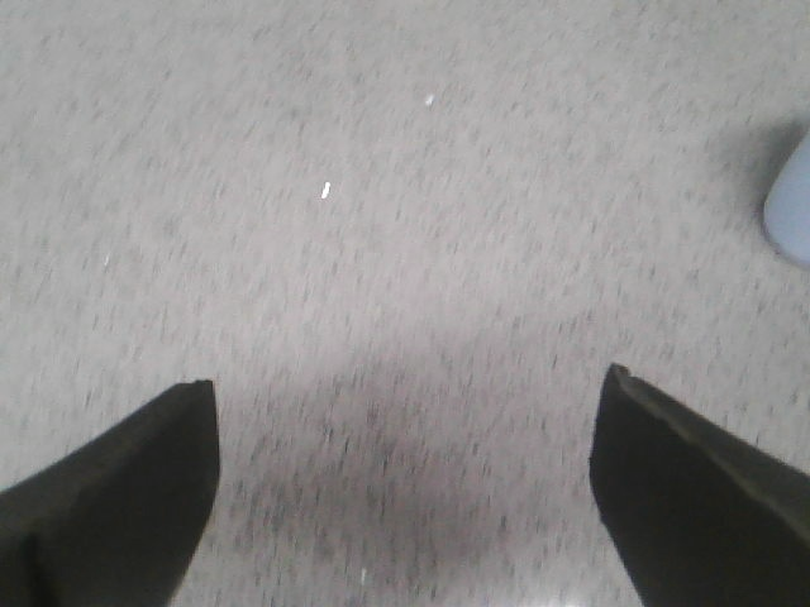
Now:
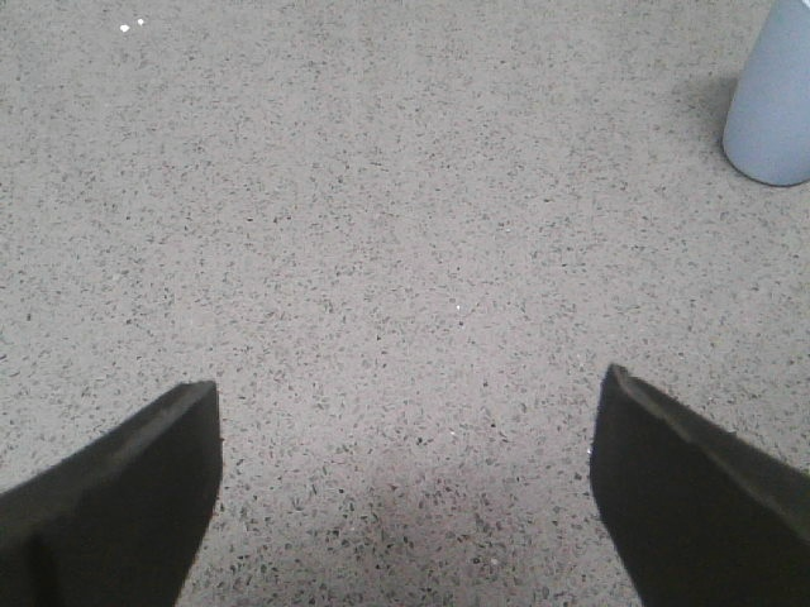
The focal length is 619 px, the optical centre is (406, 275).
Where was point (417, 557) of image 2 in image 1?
out of view
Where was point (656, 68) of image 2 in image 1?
[688, 113]
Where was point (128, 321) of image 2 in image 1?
hidden
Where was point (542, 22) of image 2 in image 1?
[558, 50]
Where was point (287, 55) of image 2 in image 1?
[266, 100]
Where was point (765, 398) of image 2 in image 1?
hidden
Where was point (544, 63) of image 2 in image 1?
[561, 108]
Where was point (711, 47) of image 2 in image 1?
[750, 83]
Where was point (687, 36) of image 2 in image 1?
[723, 67]
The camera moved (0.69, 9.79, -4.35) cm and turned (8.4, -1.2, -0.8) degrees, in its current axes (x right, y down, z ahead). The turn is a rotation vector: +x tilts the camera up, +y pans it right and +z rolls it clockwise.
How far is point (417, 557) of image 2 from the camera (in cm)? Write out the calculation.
Same point in image 1: out of view, so can't triangulate
Estimated depth ≈ 24.7 cm
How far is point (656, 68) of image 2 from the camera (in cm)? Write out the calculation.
Same point in image 1: (688, 113)
Lens distortion: small
Without the rotation = (688, 113) rotated by (-8.4, 1.2, 0.8) degrees = (698, 210)
Parallax in y = 210 - 68 = 142 px
Pixels from centre = 210 - 275 = -65 px
Depth = (focal length × move down - pixels from centre × move ahead) / parallax = (619 × 9.79 - (-65) × (-4.35)) / 142 = (6060.01 - 282.75) / 142 = 5777.26 / 142 = 40.7 cm
